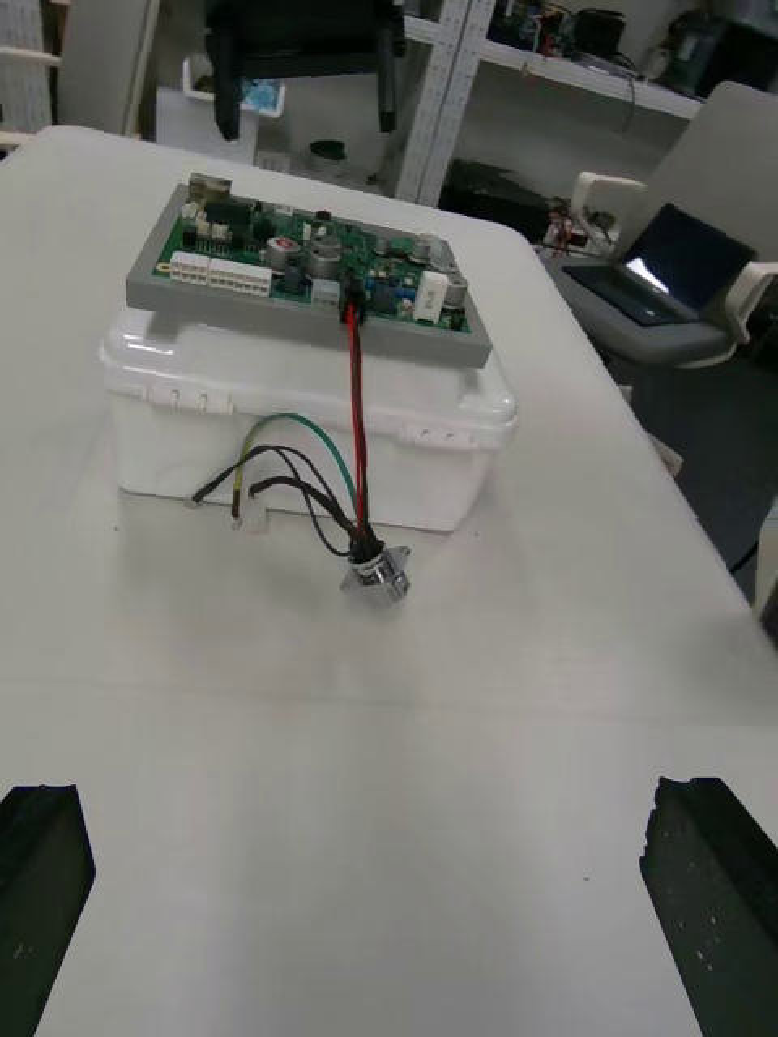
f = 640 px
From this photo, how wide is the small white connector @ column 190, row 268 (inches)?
0.8in
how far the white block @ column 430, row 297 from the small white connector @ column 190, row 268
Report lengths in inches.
5.0in
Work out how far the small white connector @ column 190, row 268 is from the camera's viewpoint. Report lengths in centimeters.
32.5cm
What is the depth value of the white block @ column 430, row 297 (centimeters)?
34.3cm
